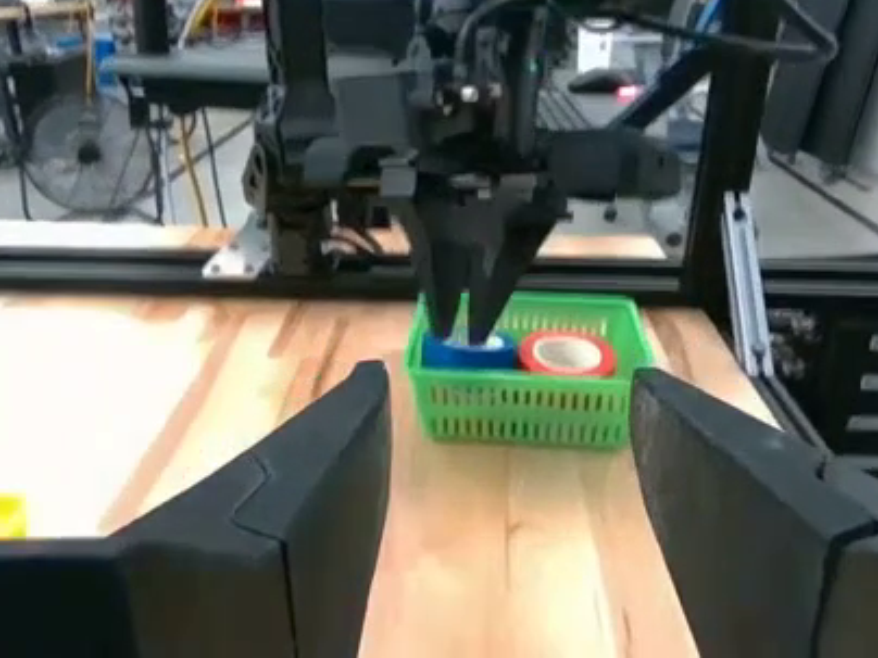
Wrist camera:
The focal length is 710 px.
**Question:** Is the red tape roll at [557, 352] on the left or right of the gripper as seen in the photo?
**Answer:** right

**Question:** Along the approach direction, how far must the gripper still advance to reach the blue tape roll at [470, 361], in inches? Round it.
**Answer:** about 12 in

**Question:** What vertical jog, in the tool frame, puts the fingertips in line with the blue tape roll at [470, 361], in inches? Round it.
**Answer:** down: 6 in

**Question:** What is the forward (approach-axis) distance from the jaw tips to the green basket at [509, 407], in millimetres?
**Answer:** about 290 mm

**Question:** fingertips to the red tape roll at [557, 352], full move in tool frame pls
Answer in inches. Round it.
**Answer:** right: 2 in, down: 6 in, forward: 13 in

